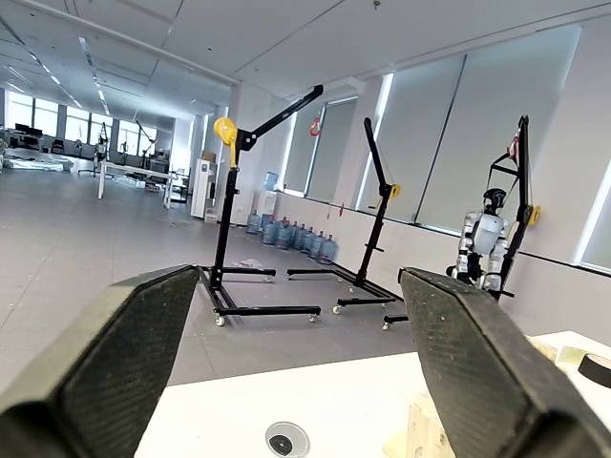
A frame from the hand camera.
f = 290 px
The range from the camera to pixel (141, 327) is 0.07 metres.
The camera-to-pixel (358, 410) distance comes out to 0.45 metres.
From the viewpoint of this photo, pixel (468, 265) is 1.93 metres away.
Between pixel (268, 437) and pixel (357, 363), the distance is 0.26 metres.
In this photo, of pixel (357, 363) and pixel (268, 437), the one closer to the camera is pixel (268, 437).
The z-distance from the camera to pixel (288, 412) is 0.42 metres.
